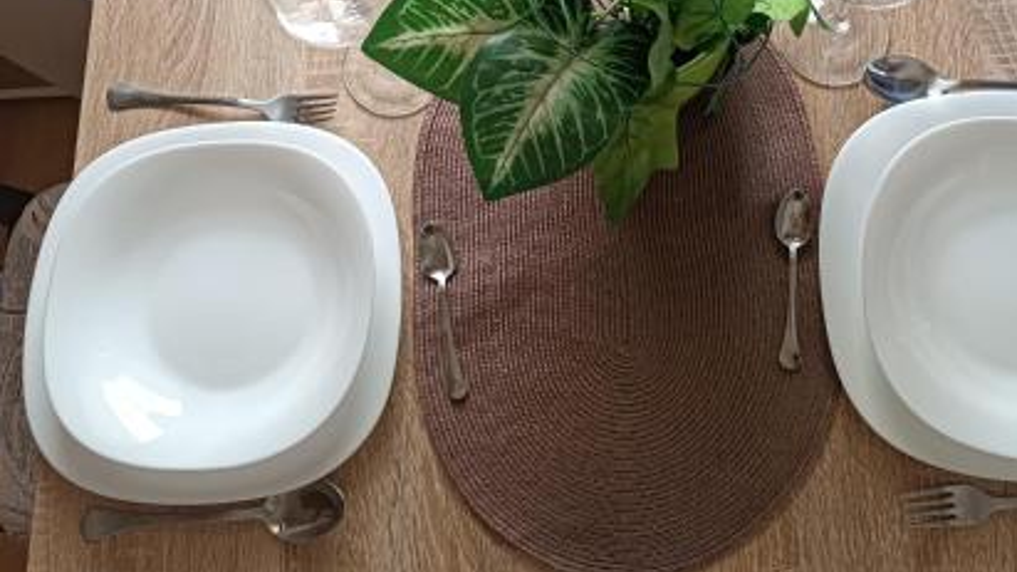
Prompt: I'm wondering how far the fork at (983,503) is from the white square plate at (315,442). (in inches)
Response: 16.9 in.

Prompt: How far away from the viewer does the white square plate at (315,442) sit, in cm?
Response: 106.9 cm.

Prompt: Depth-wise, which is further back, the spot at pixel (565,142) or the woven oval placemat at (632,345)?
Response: The woven oval placemat at (632,345).

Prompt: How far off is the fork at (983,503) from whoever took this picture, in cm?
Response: 105.4 cm.

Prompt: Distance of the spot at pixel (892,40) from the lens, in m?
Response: 1.178 m.

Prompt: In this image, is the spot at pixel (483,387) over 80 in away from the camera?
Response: Nope.

